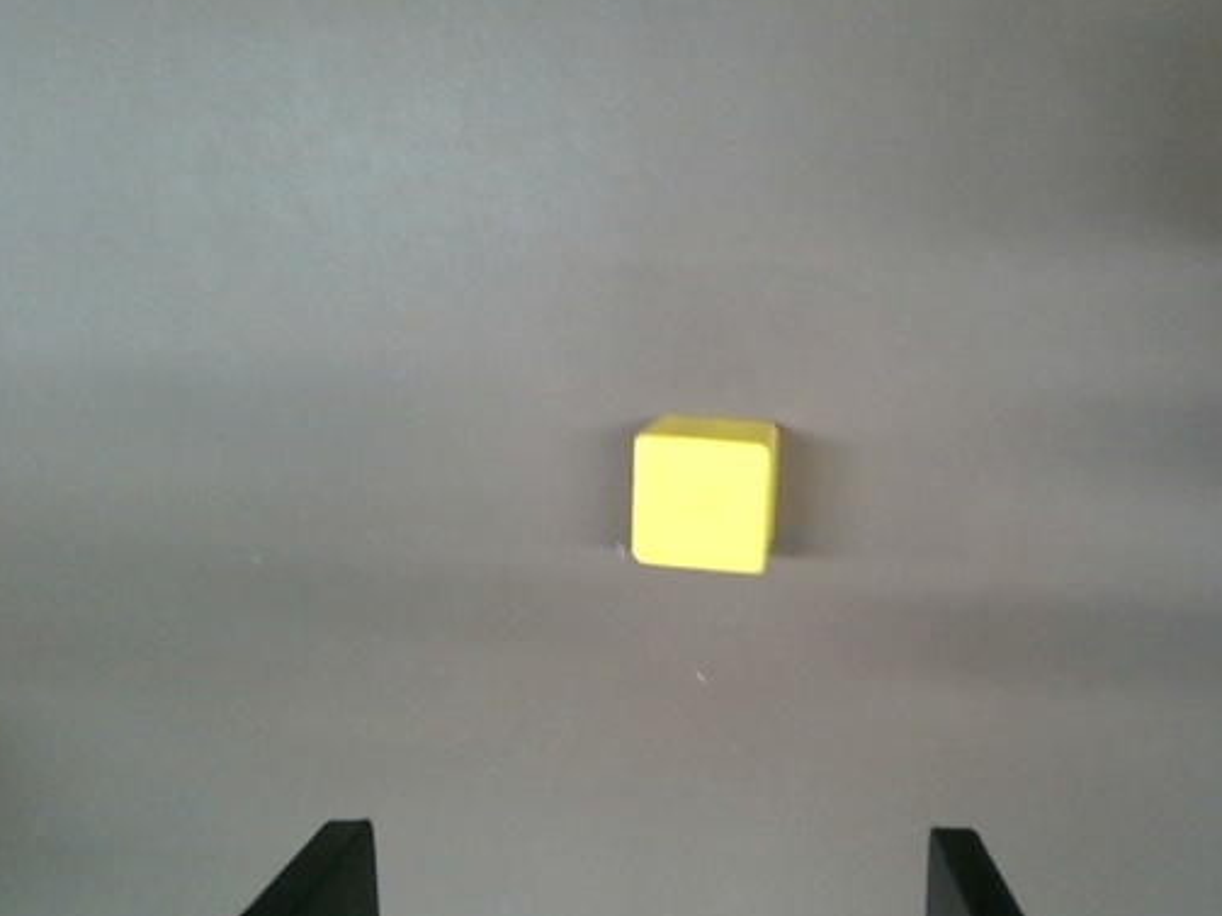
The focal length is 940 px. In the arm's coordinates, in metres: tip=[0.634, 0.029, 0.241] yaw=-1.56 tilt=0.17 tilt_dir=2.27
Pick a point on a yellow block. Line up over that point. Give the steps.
Yellow block: at (703, 499)
Where the gripper would land: (757, 554)
Offset right in the picture ≈ -0.020 m
Offset up in the picture ≈ 0.021 m
Picture right, in the arm's axes = (cos(yaw), sin(yaw)) = (cos(-1.56), sin(-1.56)) = (0.011, -1.000)
Picture up, in the arm's axes = (-sin(yaw), cos(yaw)) = (1.000, 0.011)
Move = offset right · picture right + offset up · picture up = -0.020 · (0.011, -1.000) + 0.021 · (1.000, 0.011) = (0.021, 0.020) m
Target = tip + move = (0.634, 0.029) + (0.021, 0.020) = (0.655, 0.049) m
Length of the move = √(0.021² + 0.020²) = 0.029 m
Lined up before moving (within 0.02 m)? 0.029 ≥ 0.02, so no
